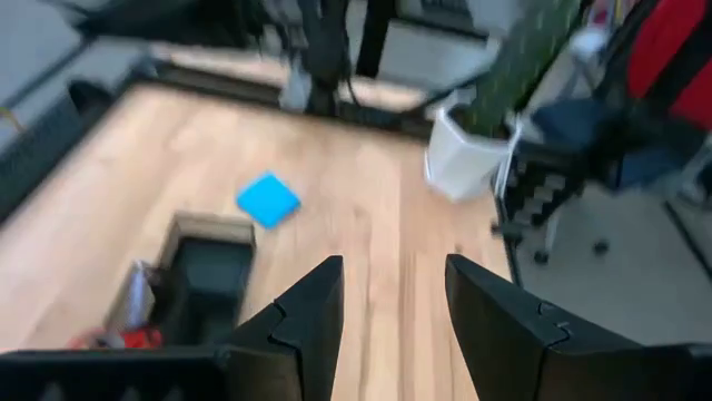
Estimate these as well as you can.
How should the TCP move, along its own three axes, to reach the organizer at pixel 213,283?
Left by 20.3 cm / down by 20.4 cm / forward by 31.2 cm.
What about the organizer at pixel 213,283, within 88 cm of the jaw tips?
Yes.
